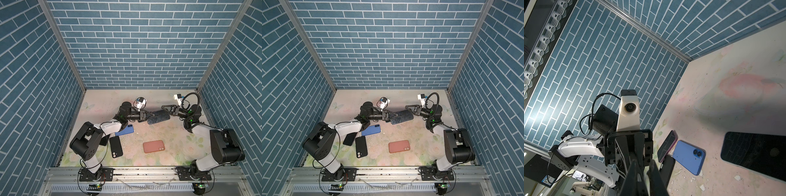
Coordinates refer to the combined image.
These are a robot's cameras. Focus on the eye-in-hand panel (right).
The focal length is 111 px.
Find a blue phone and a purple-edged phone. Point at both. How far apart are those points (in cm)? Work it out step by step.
Blue phone: pixel (688, 157), depth ≈ 37.6 cm
Purple-edged phone: pixel (667, 146), depth ≈ 51.3 cm
Difference in the image plane ≈ 4.0 cm
Depth difference = 51.3 − 37.6 = 13.7 cm
Distance = √(difference in the image plane² + depth difference²) = √(4.0² + 13.7²) = 14.3 cm
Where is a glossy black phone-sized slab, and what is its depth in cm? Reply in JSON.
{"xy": [758, 155], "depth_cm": 21.7}
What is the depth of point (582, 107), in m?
0.774
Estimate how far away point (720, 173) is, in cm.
27.4
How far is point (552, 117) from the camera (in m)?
0.758
